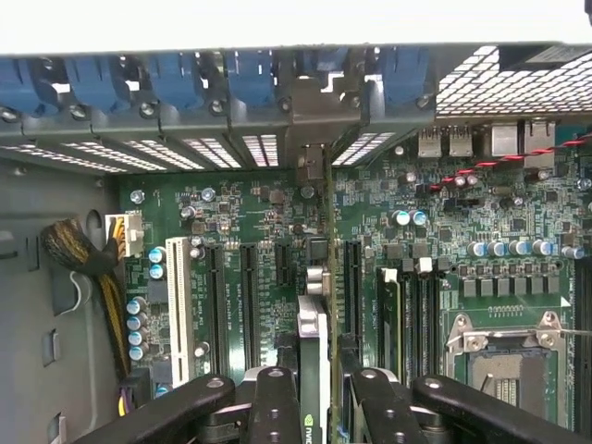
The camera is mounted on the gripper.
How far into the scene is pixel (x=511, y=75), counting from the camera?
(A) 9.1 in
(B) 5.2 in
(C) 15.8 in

B

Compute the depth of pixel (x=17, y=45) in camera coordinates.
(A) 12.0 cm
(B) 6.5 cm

B

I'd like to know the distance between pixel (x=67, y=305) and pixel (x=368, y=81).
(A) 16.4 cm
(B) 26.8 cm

A

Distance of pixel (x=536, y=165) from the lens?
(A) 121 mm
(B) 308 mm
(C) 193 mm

C

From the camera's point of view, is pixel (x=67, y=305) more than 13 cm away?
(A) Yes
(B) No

A

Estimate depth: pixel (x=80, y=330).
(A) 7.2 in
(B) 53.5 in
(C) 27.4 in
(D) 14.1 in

A

